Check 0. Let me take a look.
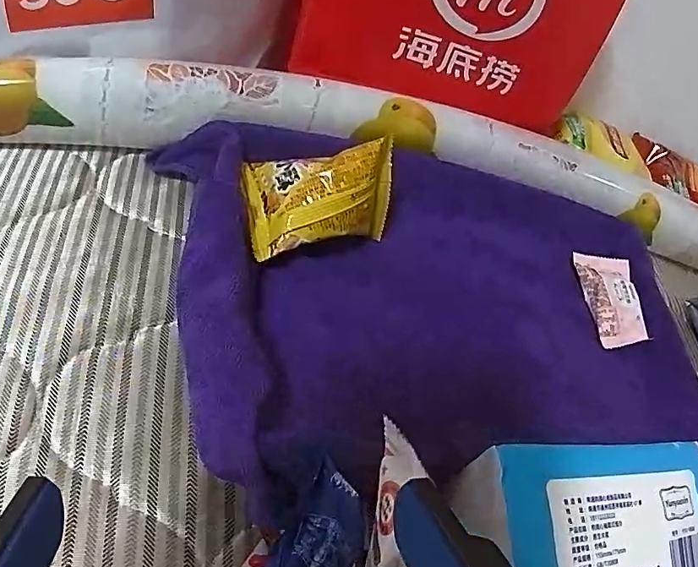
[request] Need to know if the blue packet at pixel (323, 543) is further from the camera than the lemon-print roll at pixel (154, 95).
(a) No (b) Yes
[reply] a
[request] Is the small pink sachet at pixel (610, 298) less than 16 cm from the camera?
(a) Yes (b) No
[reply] b
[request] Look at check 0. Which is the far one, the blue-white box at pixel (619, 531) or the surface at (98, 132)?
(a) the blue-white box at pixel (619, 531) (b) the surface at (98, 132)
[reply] b
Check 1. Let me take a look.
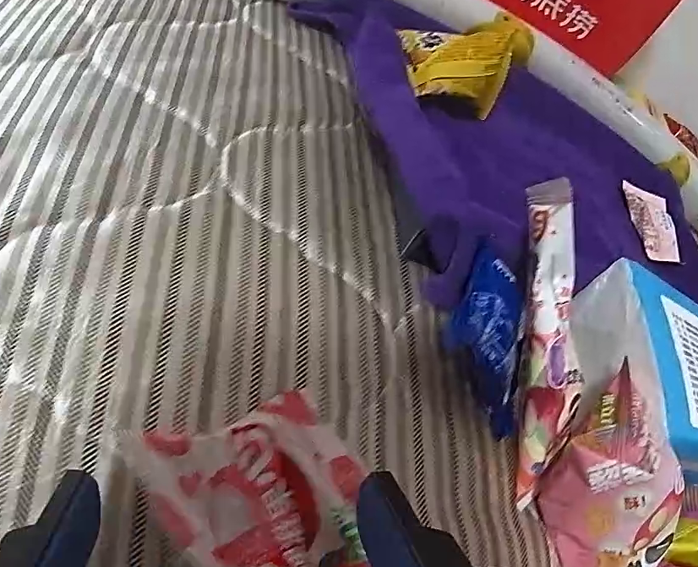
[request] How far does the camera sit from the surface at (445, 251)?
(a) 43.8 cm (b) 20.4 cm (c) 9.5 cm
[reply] b
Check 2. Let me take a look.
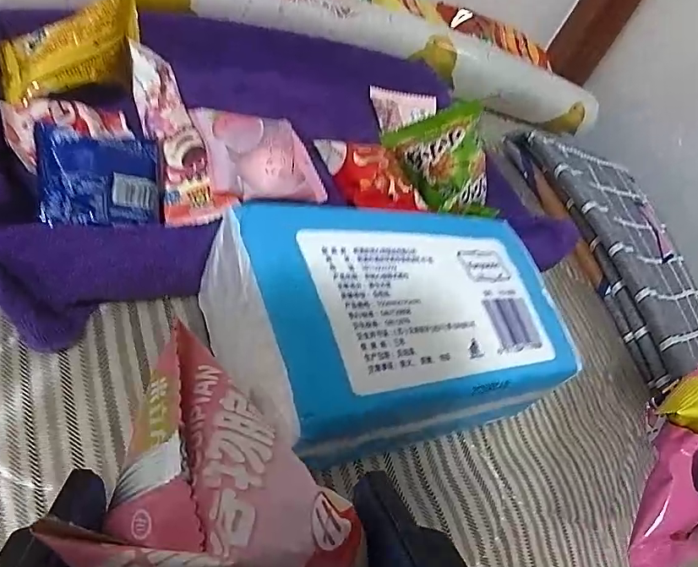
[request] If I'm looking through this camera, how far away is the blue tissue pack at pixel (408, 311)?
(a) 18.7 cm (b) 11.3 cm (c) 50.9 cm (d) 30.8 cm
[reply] a
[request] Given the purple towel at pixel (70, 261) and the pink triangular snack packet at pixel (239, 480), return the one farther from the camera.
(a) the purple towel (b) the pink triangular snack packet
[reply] a
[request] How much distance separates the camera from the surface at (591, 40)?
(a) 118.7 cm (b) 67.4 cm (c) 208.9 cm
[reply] b
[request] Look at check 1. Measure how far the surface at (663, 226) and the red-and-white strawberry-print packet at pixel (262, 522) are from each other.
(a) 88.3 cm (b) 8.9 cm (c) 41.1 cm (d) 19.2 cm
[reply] c
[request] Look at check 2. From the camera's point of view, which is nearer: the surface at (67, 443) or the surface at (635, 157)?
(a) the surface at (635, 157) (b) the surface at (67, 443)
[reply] b
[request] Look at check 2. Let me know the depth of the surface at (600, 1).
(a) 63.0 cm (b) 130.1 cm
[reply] a
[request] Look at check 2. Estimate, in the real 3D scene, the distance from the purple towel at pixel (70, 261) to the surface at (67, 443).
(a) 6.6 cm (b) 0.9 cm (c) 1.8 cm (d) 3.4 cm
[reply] a
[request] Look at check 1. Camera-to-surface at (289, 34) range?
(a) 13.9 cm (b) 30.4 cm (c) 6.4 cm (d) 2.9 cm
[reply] b
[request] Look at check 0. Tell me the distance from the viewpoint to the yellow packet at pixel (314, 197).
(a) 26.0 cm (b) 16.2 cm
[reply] a
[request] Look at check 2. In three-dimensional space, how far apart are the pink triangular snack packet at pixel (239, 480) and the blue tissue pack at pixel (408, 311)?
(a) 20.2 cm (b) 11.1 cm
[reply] b
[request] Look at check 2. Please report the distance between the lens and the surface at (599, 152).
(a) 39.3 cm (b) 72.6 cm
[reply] b
